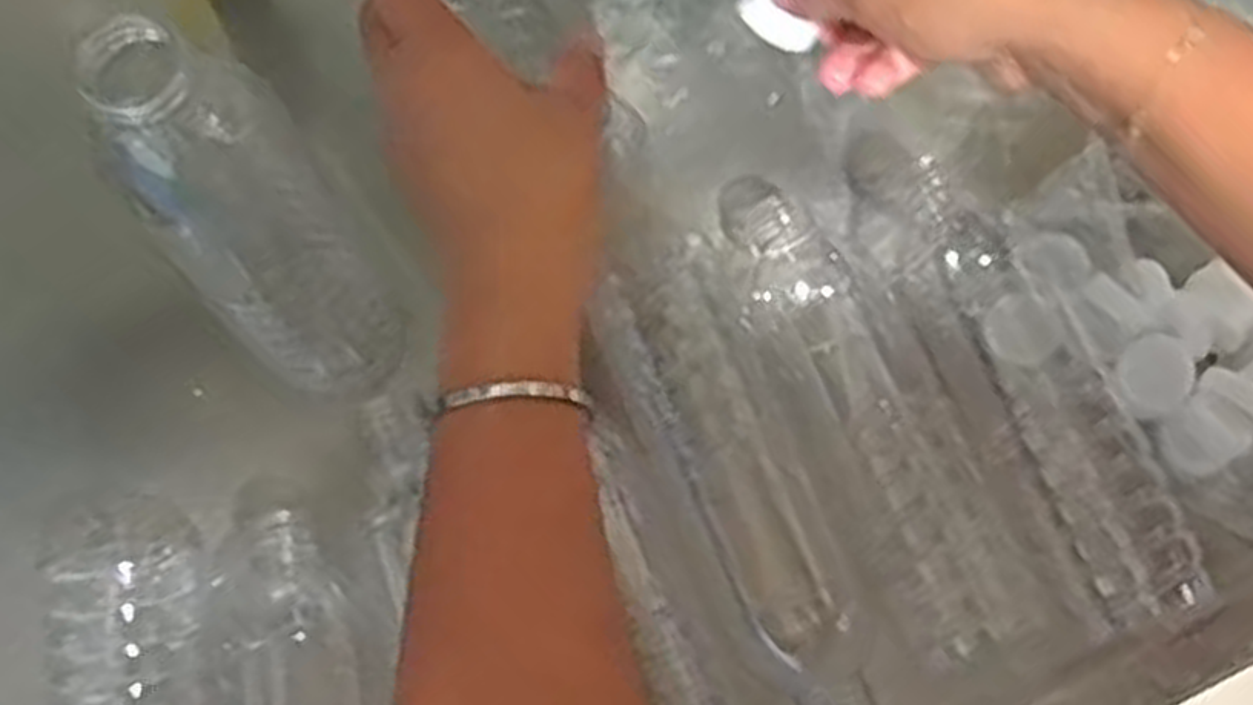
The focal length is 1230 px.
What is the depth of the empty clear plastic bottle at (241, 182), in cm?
43.1
